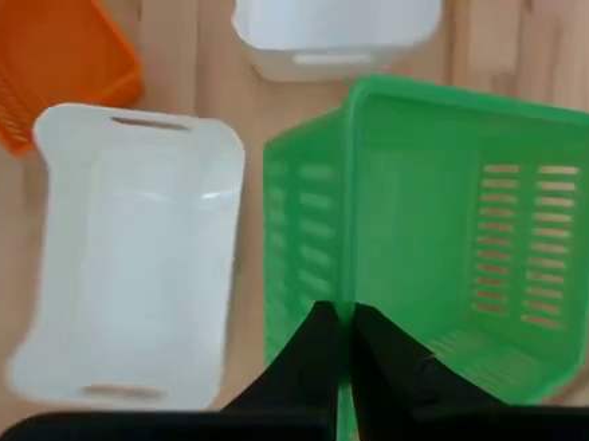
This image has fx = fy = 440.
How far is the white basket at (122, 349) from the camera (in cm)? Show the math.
Physical size ≈ 14.1 cm
Edges: (44, 251), (230, 271)
Size in pixels = √((230 - 44)² + (271 - 251)²) = 187 px
Depth = focal length · physical size / size in pixels = 440 · 14.1 / 187 = 33.2 cm
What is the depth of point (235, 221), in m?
0.365
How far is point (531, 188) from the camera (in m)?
0.201
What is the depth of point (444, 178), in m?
0.201
